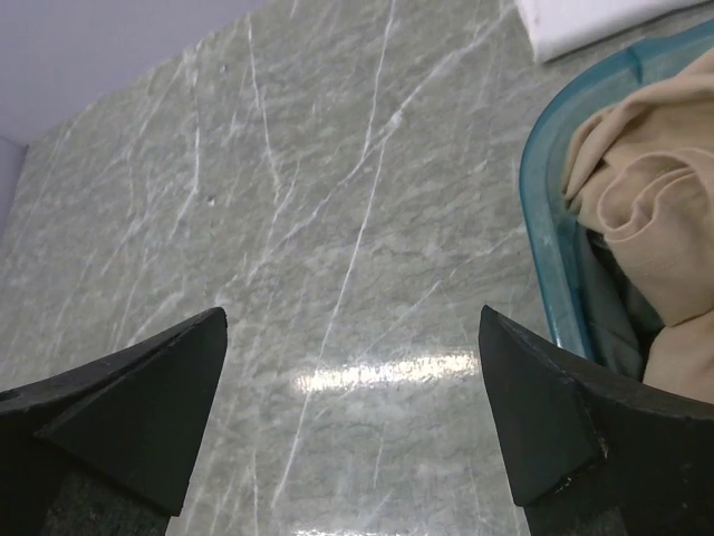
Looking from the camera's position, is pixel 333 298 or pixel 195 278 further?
pixel 195 278

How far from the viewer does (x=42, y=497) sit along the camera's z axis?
0.068 m

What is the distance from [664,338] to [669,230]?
56 millimetres

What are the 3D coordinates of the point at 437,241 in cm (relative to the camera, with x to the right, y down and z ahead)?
(5.7, -1.9, 35.2)

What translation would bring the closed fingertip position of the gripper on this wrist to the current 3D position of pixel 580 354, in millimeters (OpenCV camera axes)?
(108, 24, 60)

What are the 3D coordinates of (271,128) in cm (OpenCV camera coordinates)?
(-10.6, -15.4, 49.2)

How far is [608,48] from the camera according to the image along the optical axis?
33.5 centimetres

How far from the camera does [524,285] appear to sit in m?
0.310

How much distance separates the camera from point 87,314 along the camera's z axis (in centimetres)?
55.2

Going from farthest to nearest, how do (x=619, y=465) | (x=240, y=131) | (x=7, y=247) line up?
(x=7, y=247), (x=240, y=131), (x=619, y=465)

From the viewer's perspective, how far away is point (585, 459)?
0.076 meters

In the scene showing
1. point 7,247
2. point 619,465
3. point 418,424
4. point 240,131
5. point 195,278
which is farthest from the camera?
point 7,247

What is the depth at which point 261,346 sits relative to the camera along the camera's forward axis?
40.4cm

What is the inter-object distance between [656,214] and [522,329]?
113 millimetres

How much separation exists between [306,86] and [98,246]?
1.174 ft

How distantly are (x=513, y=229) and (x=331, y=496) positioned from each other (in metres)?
0.242

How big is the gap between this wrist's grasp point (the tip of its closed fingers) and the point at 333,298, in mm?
236

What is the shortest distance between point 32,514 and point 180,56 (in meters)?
0.710

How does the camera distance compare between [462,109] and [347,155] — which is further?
[347,155]

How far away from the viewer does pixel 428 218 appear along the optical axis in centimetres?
36.3

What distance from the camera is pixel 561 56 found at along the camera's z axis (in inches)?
13.83

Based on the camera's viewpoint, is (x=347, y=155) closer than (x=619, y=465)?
No

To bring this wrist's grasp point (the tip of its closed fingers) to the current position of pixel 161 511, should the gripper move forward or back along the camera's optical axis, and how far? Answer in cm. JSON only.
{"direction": "back", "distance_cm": 4.6}

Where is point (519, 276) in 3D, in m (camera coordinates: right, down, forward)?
(0.110, 0.007, 0.314)

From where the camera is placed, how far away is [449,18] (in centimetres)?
42.0

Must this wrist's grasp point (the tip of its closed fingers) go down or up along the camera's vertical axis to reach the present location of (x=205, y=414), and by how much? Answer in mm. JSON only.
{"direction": "down", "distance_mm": 26}

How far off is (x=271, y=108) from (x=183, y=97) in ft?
0.600
